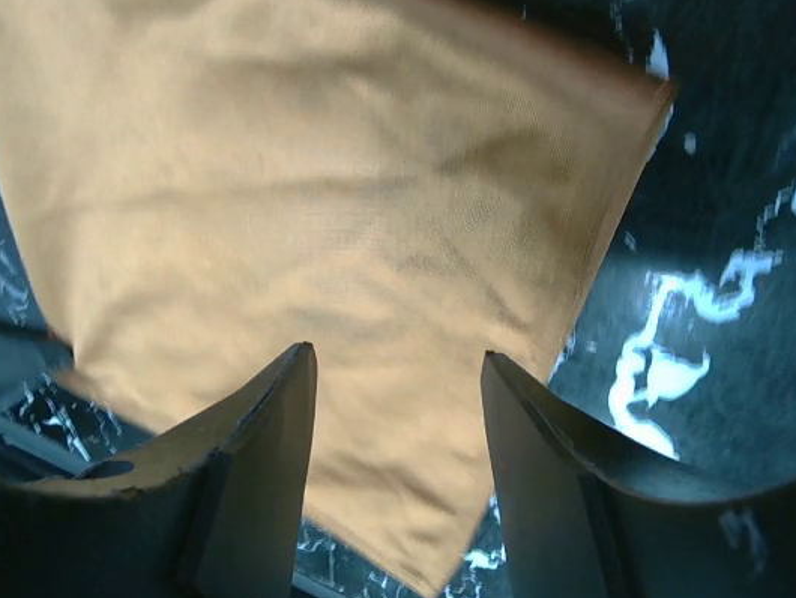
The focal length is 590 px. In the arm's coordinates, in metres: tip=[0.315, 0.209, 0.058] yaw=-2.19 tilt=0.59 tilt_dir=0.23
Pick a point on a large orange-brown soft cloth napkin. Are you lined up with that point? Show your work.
Large orange-brown soft cloth napkin: at (265, 144)
Spot straight below the gripper: (459, 287)
Gap right in the image ≈ -0.070 m
Gap up in the image ≈ 0.038 m
Image right, in the arm's axes = (cos(yaw), sin(yaw)) = (cos(-2.19), sin(-2.19)) = (-0.580, -0.814)
Image up, in the arm's axes = (-sin(yaw), cos(yaw)) = (0.814, -0.580)
Move = gap right * image right + gap up * image up = -0.070 * (-0.580, -0.814) + 0.038 * (0.814, -0.580) = (0.072, 0.035) m
New position = tip + move = (0.315, 0.209) + (0.072, 0.035) = (0.387, 0.244) m
Distance to move = sqrt(0.072^2 + 0.035^2) = 0.080 m
Lined up (within 0.02 m)? 0.080 >= 0.02, so no
